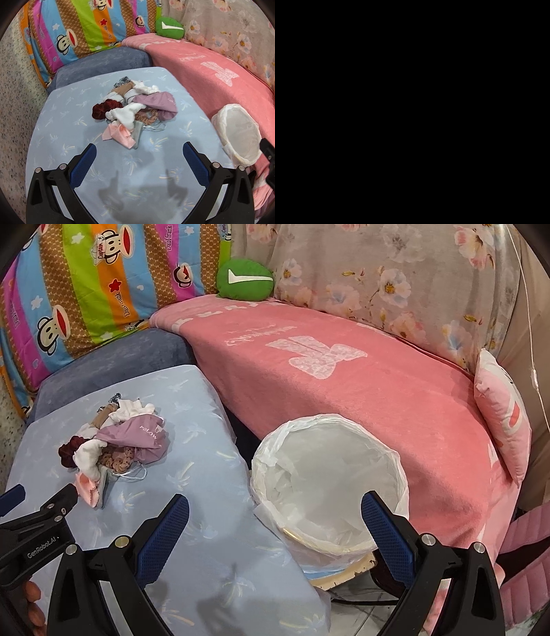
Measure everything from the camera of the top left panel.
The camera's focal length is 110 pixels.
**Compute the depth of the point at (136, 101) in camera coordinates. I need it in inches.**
about 9.7 in

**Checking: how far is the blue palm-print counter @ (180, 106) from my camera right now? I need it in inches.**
about 12.7 in

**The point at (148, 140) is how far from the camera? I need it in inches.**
about 10.0 in

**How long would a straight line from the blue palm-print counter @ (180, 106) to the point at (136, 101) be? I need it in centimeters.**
about 15.9 cm

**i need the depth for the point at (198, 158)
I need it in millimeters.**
about 78 mm

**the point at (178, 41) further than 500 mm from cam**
yep

